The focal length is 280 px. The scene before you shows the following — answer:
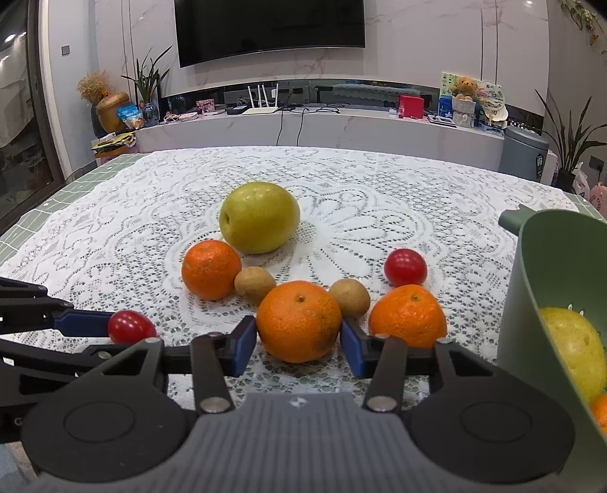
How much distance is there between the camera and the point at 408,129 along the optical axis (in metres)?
1.272

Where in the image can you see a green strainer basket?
(531, 288)

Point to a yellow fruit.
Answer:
[577,349]

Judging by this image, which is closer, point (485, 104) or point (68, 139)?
point (485, 104)

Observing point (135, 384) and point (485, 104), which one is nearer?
point (135, 384)

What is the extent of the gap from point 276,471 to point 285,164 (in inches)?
16.67

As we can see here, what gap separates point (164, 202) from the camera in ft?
1.129

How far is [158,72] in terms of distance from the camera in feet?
5.291

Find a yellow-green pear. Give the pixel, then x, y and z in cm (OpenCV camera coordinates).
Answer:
[260,216], at (-2.8, -2.8, 20.6)

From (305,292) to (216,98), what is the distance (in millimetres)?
2021

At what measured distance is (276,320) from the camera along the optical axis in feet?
0.465

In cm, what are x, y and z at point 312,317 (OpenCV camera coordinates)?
(0.7, 3.1, 14.0)

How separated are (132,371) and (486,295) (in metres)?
0.229

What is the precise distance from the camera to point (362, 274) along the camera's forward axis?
216mm

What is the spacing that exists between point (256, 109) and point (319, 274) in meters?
1.597

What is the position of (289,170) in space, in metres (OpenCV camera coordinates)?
(-0.013, -0.122, 0.397)

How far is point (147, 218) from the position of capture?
1.007ft

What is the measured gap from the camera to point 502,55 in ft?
3.305

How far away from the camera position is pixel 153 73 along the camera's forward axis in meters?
1.608

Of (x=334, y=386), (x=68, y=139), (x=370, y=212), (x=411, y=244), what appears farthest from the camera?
(x=68, y=139)
